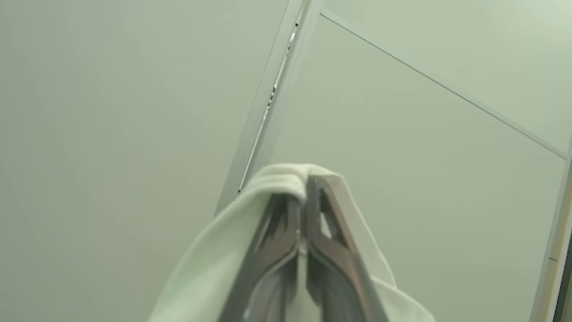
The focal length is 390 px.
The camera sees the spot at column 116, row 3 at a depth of 653 mm.
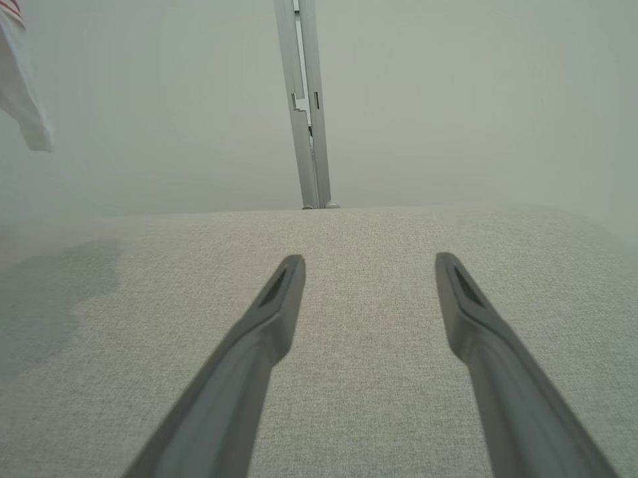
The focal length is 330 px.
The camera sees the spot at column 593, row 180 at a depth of 733 mm.
